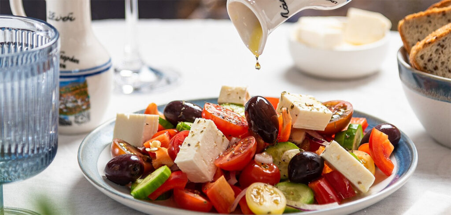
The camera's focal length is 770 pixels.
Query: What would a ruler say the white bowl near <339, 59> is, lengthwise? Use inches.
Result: approx. 3.8 in
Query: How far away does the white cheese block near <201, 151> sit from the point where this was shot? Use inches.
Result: approx. 20.7 in
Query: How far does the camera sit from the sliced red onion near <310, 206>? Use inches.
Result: approx. 19.8 in
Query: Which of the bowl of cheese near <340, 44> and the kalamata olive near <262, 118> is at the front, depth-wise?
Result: the kalamata olive
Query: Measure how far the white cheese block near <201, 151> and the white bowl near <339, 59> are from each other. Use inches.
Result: approx. 12.3 in
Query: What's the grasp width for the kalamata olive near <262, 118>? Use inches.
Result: approx. 0.9 in
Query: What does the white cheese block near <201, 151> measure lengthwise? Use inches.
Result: approx. 1.7 in
